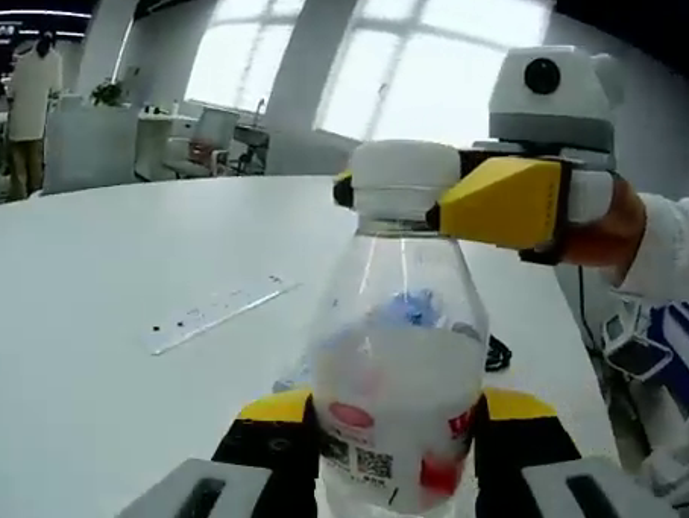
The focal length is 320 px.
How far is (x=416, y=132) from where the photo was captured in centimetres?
242.5

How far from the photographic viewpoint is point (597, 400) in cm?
37.5

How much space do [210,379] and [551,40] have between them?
9.454ft

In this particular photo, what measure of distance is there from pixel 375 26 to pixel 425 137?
3.981ft

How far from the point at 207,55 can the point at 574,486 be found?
4.754 metres

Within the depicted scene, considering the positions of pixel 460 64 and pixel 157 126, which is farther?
pixel 157 126

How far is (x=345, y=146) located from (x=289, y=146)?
626mm

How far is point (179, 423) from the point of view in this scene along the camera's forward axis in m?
0.236

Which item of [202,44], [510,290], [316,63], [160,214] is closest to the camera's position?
[160,214]

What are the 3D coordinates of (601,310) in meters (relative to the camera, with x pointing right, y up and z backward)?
(2.047, -0.445, -1.942)

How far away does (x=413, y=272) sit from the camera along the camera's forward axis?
3.27 inches

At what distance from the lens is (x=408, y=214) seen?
0.286 feet

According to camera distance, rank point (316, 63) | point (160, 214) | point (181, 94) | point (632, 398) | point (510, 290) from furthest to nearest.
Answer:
point (181, 94), point (316, 63), point (632, 398), point (510, 290), point (160, 214)

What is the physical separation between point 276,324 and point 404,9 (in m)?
2.968

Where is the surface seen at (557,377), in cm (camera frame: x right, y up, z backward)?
(35.4, -20.9, -42.9)

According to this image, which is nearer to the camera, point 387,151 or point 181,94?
point 387,151

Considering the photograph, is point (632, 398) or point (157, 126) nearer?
point (632, 398)

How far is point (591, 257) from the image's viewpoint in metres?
0.172

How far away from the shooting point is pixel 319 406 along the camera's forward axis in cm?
9.1

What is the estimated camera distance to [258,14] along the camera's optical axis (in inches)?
114.76

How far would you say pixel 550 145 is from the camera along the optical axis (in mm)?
145

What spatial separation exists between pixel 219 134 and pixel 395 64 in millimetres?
1733

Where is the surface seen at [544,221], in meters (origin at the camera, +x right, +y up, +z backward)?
(0.060, 0.012, -0.083)
